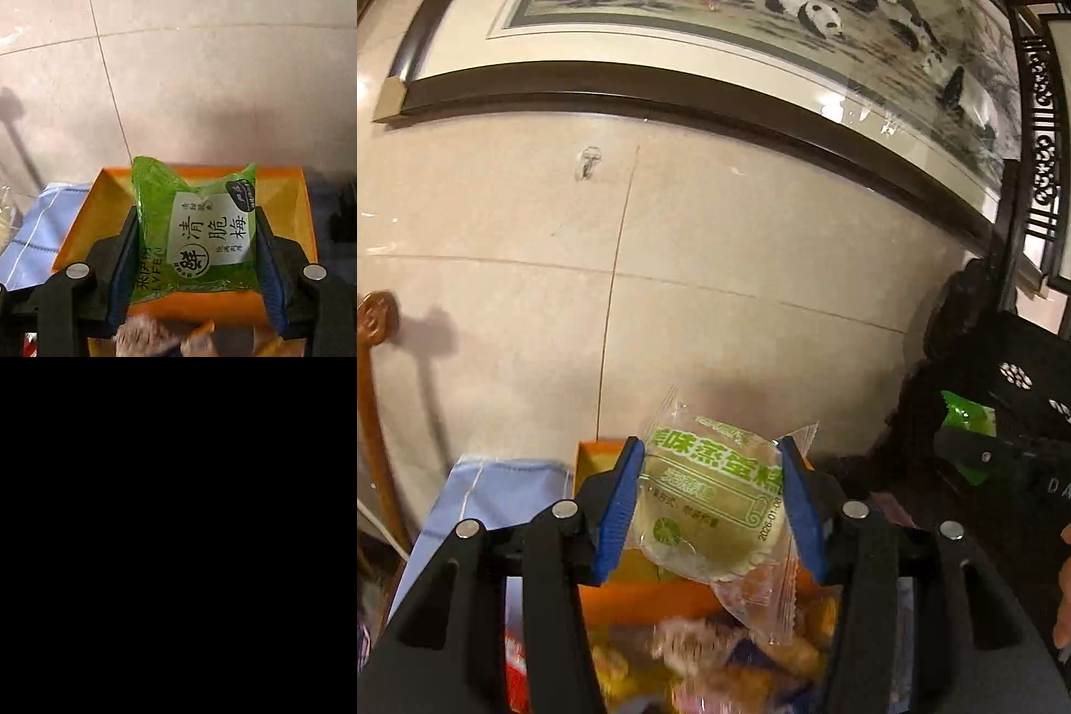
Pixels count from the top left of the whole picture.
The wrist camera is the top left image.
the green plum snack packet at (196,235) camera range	107 mm
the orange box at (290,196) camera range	469 mm
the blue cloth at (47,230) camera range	565 mm
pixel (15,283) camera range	473 mm
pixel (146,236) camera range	108 mm
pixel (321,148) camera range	444 mm
